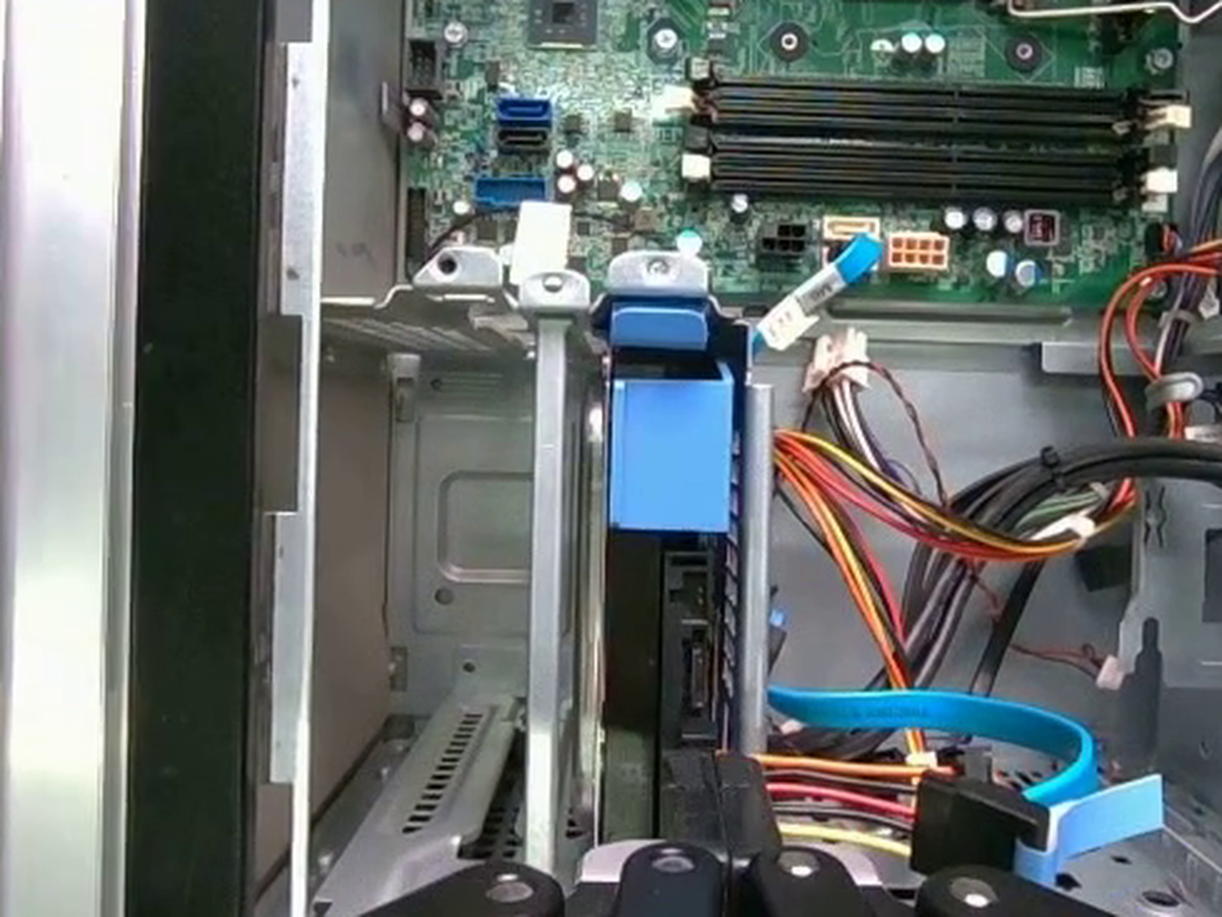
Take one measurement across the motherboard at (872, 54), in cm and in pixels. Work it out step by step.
Physical size ≈ 24.4 cm
Opposite edges: (408, 54), (1178, 54)
Size in the image = 1178 − 408 = 770 px
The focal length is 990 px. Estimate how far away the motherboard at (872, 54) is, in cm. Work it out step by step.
Distance = focal length × physical size / size in the image = 990 × 24.4 / 770 = 31.4 cm
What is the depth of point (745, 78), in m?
0.305
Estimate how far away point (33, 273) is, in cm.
32.8
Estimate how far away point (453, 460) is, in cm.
32.6
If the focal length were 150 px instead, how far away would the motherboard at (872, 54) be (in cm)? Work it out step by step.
Distance = focal length × physical size / size in the image = 150 × 24.4 / 770 = 4.8 cm
